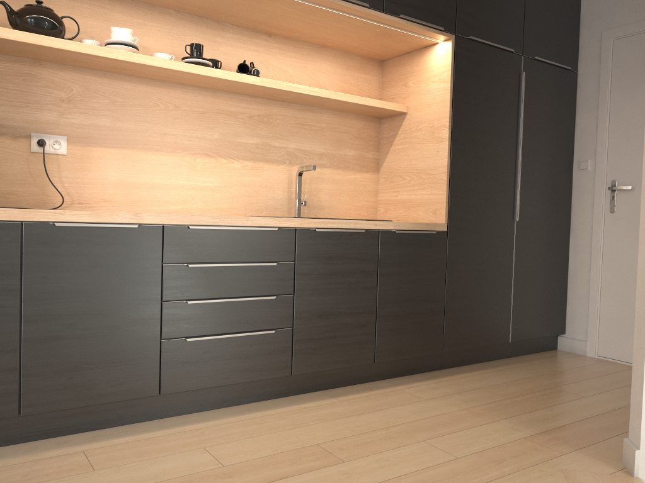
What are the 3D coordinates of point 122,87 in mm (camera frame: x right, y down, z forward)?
(-961, -740, 2684)

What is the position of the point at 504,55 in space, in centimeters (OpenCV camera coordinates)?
(109, -111, 334)

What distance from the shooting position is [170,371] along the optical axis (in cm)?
227

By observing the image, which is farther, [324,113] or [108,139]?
[324,113]

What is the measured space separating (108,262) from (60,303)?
0.22m

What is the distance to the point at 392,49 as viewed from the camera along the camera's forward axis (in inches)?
131

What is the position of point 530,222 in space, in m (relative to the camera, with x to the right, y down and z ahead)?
(1.33, -0.12, 3.57)

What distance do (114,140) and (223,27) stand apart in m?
0.85

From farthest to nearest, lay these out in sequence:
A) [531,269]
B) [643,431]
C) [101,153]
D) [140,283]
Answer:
[531,269] → [101,153] → [140,283] → [643,431]

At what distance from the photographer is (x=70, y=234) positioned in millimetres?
2034

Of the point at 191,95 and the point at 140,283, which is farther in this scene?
the point at 191,95

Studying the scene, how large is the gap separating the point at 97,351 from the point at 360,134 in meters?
2.08

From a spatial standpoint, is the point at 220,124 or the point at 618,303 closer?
the point at 220,124

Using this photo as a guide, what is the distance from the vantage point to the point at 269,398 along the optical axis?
260 centimetres

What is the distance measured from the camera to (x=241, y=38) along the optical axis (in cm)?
302

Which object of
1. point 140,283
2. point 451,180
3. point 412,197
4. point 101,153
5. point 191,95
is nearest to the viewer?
point 140,283

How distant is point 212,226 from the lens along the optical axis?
2.33 meters

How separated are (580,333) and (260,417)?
2444 millimetres

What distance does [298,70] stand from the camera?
3229 mm

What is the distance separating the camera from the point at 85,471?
5.95 feet

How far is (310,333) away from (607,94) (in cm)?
254

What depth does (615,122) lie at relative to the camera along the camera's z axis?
357 centimetres

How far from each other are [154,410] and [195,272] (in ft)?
1.94
